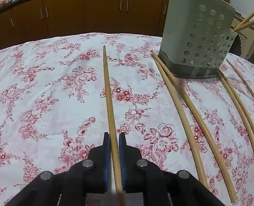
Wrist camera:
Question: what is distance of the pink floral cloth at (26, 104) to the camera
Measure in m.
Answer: The pink floral cloth at (26, 104) sits about 0.141 m away.

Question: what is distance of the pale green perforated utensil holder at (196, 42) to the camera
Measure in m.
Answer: The pale green perforated utensil holder at (196, 42) sits about 0.161 m away.

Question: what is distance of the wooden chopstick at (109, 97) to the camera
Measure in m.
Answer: The wooden chopstick at (109, 97) sits about 0.164 m away.

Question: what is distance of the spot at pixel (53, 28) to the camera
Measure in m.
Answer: The spot at pixel (53, 28) sits about 1.046 m away.

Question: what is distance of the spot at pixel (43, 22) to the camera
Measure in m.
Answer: The spot at pixel (43, 22) sits about 0.966 m away.

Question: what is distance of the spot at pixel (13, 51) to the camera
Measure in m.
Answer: The spot at pixel (13, 51) sits about 0.226 m away.

